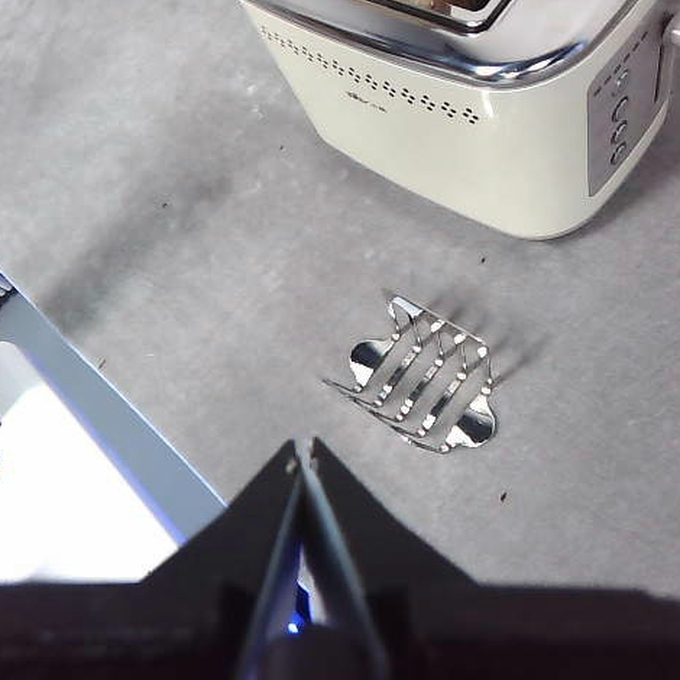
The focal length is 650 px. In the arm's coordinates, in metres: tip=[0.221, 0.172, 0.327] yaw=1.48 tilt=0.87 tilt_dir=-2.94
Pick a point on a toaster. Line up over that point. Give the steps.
Toaster: pixel (481, 103)
Where the gripper would land: (473, 599)
Error right in the picture ≈ 0.043 m
Error up in the picture ≈ 0.214 m
Picture right, in the arm's axes = (cos(yaw), sin(yaw)) = (cos(1.48), sin(1.48)) = (0.091, 0.996)
Picture up, in the arm's axes = (-sin(yaw), cos(yaw)) = (-0.996, 0.091)
Move = error right × picture right + error up × picture up = 0.043 × (0.091, 0.996) + 0.214 × (-0.996, 0.091) = (-0.209, 0.062) m
New position = tip + move = (0.221, 0.172) + (-0.209, 0.062) = (0.012, 0.234) m
Length of the move = √((-0.209)² + 0.062²) = 0.218 m
Lined up to begin with (within 0.02 m)? 0.218 ≥ 0.02, so no
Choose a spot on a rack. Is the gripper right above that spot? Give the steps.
Rack: pixel (423, 378)
Where the gripper would land: (473, 599)
Error right in the picture ≈ -0.018 m
Error up in the picture ≈ 0.140 m
Picture right, in the arm's axes = (cos(yaw), sin(yaw)) = (cos(1.48), sin(1.48)) = (0.091, 0.996)
Picture up, in the arm's axes = (-sin(yaw), cos(yaw)) = (-0.996, 0.091)
Move = error right × picture right + error up × picture up = -0.018 × (0.091, 0.996) + 0.140 × (-0.996, 0.091) = (-0.141, -0.005) m
New position = tip + move = (0.221, 0.172) + (-0.141, -0.005) = (0.080, 0.167) m
Length of the move = √((-0.141)² + (-0.005)²) = 0.141 m
Lined up (within 0.02 m)? 0.141 ≥ 0.02, so no
